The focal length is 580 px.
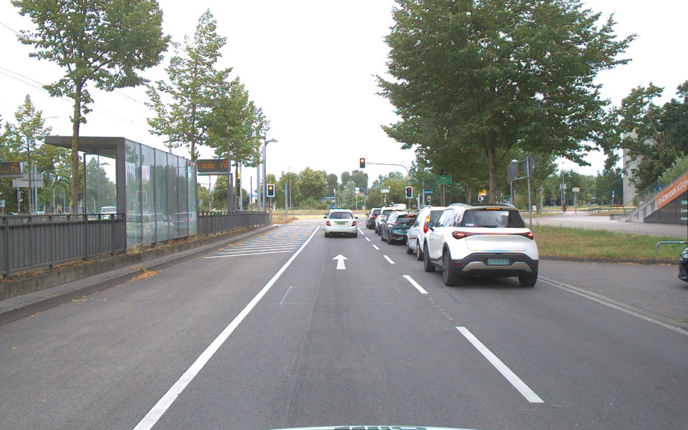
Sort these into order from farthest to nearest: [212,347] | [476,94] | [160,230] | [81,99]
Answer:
[476,94]
[160,230]
[81,99]
[212,347]

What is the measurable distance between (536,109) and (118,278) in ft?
48.3

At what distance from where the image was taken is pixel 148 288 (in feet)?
36.5

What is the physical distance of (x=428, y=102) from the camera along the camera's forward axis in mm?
24546

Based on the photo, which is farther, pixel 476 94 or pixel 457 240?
pixel 476 94

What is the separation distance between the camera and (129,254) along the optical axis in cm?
1400

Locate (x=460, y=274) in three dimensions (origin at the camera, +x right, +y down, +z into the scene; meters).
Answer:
(2.21, 1.19, 11.53)

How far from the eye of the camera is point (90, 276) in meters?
11.6

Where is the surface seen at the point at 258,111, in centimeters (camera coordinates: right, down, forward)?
(-511, -533, 3240)

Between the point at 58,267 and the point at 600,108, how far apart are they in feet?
67.4

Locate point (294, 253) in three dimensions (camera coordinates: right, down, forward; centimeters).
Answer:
(-189, 136, 1971)

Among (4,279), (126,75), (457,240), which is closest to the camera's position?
(4,279)

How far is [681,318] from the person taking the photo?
7.99m

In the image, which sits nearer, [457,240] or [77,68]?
[457,240]

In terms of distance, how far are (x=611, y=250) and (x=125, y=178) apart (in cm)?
1359

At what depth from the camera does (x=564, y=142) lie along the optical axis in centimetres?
2174

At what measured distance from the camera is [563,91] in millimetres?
22779

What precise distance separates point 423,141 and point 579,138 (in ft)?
29.0

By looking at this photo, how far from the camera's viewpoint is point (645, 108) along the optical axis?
247 feet

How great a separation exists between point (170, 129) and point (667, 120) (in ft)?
246

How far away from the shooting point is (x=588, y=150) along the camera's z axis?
22.8 metres

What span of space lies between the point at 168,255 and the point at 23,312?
881cm

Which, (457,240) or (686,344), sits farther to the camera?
(457,240)
